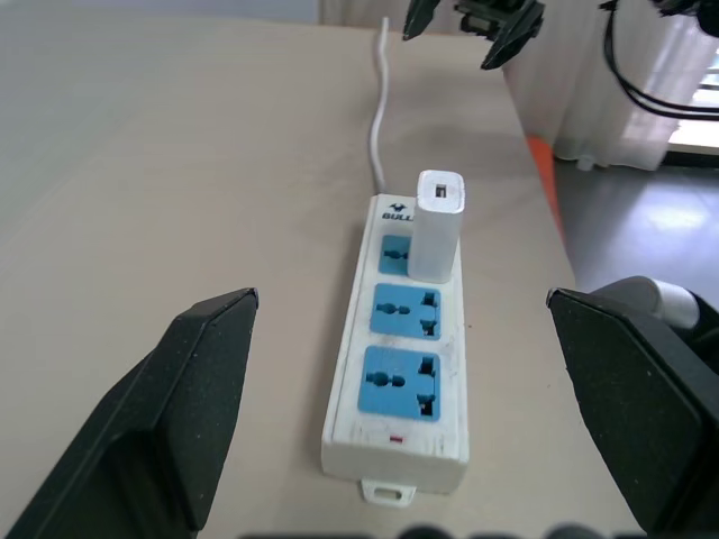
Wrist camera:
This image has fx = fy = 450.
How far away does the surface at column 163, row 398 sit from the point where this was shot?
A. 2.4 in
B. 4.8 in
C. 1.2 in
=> A.
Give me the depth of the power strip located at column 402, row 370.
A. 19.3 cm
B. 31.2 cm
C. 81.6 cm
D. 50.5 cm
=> A.
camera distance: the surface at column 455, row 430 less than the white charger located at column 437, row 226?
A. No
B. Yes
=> B.
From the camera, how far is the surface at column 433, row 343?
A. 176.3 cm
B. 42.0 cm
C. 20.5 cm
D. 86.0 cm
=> C.
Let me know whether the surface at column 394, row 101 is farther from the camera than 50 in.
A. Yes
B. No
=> B.
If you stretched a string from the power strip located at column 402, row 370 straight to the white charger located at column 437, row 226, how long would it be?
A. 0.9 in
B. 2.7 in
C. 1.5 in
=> B.
